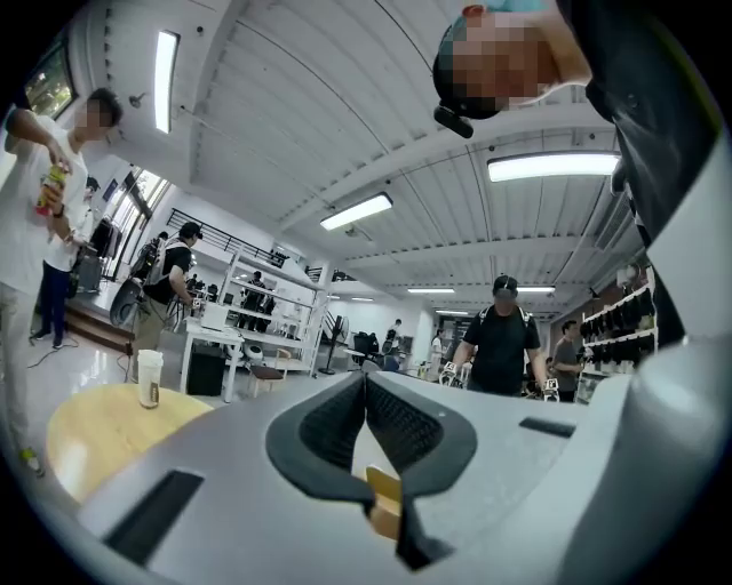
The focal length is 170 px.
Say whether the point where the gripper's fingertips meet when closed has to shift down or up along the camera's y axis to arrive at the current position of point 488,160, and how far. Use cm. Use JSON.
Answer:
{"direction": "up", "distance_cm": 108.2}

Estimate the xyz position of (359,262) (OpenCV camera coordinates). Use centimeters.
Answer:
(-5.7, -70.2, 437.6)

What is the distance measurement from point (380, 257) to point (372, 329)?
2631 mm

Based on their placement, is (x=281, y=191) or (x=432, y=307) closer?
(x=281, y=191)

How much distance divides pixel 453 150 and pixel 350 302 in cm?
529.9

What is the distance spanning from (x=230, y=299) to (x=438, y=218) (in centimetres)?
821.7

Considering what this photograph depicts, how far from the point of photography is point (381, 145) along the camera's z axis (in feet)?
4.701

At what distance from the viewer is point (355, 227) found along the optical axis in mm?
2600

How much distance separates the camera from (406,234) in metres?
2.924

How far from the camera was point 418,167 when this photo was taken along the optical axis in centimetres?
160.3

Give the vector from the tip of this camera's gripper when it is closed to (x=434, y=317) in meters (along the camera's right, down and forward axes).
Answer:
(2.434, 0.883, 5.436)

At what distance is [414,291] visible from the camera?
183.85 inches

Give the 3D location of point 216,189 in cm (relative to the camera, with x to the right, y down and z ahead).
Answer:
(-264.1, -183.5, 231.8)

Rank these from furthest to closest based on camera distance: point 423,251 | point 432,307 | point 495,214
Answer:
1. point 432,307
2. point 423,251
3. point 495,214

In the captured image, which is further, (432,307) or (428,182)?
(432,307)

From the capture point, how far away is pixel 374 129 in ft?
4.181

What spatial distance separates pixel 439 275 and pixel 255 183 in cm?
446.0

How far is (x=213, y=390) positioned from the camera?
1.421m

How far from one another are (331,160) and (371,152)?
1.619 feet

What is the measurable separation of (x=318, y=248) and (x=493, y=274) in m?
4.242

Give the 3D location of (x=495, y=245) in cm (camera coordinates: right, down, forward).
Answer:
(219.0, -72.9, 236.4)

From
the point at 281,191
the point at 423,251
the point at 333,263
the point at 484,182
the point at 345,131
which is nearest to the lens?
the point at 345,131

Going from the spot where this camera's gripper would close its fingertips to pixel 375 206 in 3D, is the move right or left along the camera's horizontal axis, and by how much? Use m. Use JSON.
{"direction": "right", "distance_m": 0.150}

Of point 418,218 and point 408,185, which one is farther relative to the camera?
point 418,218

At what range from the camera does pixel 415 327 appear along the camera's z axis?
16.438ft

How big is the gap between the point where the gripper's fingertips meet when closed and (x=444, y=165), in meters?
2.114

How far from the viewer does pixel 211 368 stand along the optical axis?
4.717ft
